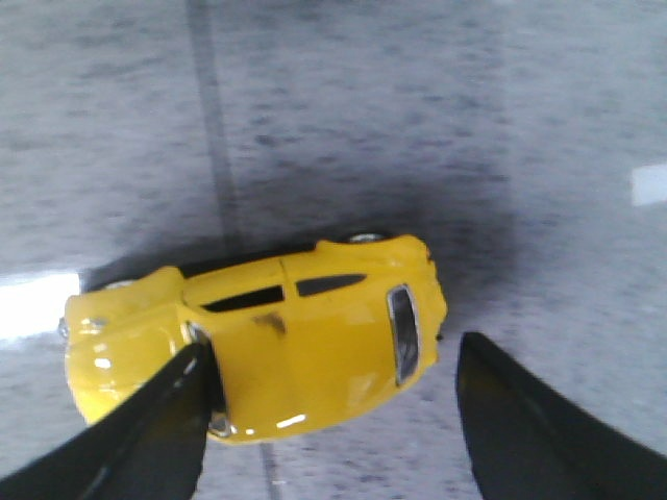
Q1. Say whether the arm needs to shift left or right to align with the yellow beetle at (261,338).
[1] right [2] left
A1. 2

